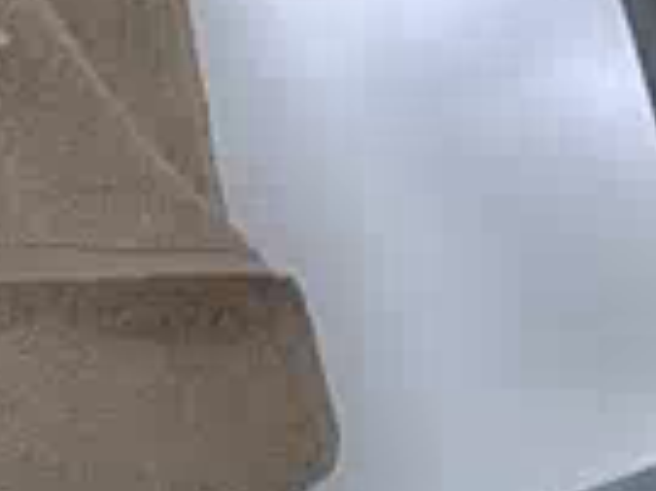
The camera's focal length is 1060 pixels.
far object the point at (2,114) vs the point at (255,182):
the point at (255,182)
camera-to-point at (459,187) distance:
20 inches
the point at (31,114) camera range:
12 inches
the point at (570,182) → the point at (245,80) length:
11 inches
